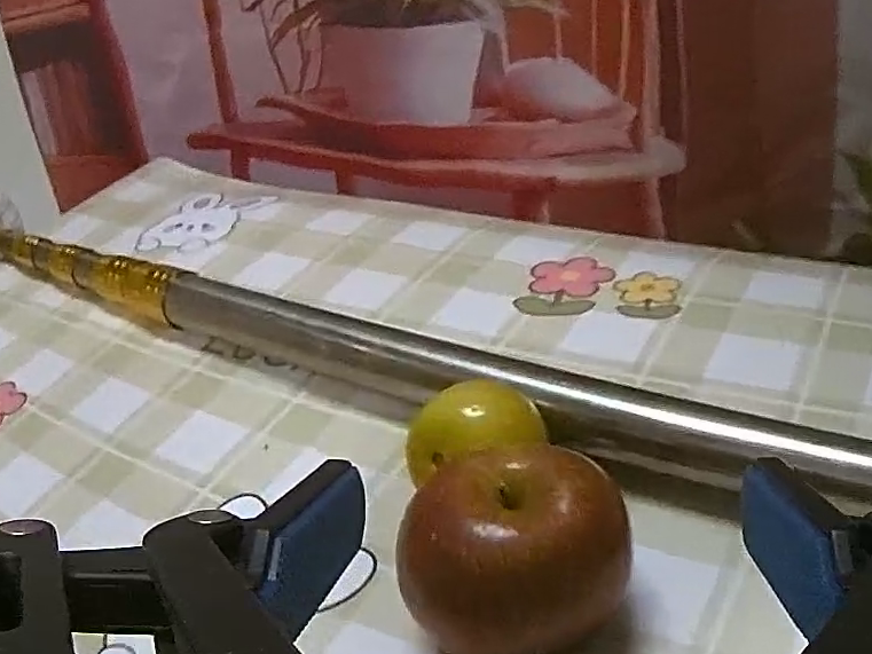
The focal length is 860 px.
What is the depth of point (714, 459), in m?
0.273
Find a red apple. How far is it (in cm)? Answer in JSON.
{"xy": [512, 551], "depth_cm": 21.0}
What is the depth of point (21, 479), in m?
0.318
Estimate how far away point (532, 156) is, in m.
0.663
